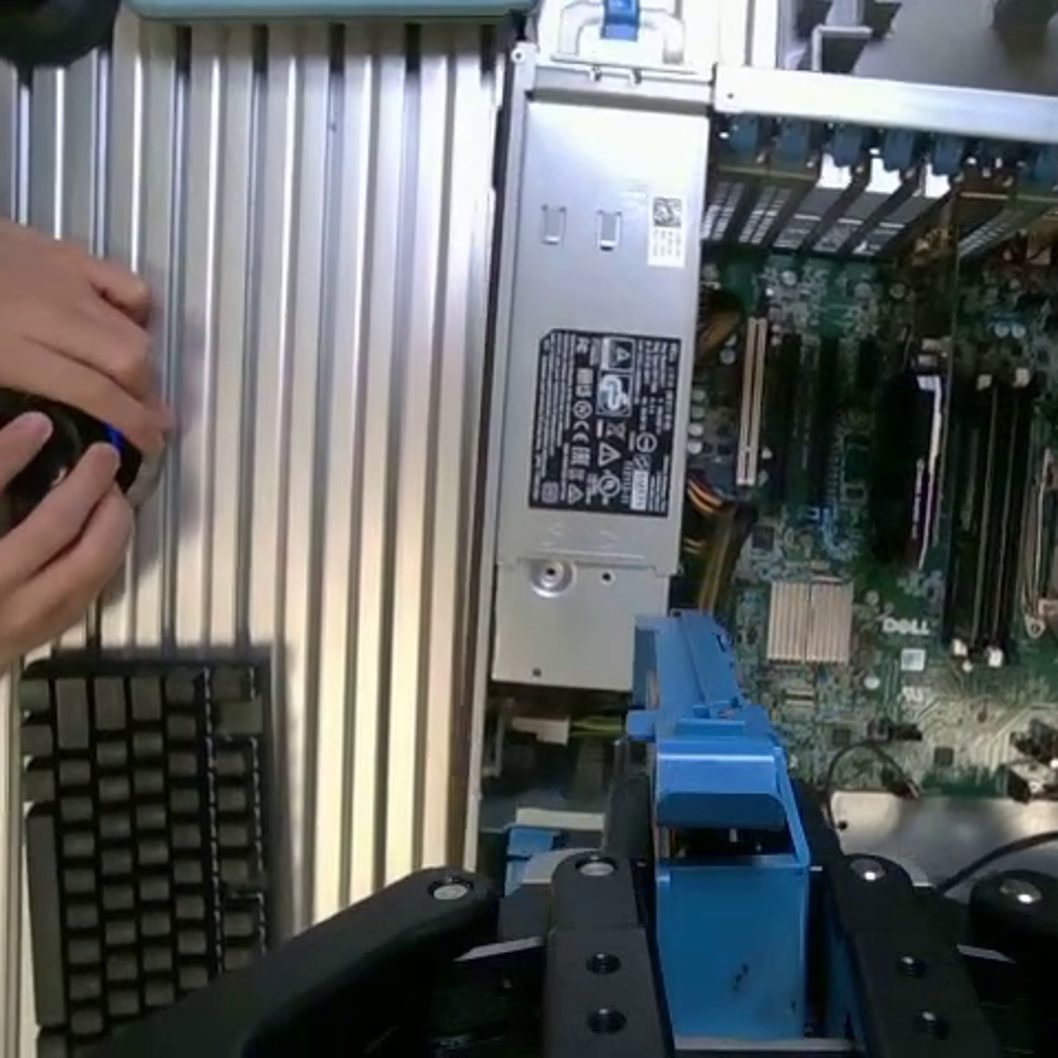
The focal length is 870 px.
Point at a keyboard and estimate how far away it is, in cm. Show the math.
Pixel: (144, 750)
Opposite edges: (26, 856), (264, 853)
Size in the image = sqrt((264 - 26)^2 + (856 - 853)^2) = 238 px
Actual size: about 12.0 cm
Depth = focal length * actual size / size in the image = 870 * 12.0 / 238 = 43.9 cm
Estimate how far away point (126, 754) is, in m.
0.45
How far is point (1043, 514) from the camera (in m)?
0.47
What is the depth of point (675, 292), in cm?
31.1
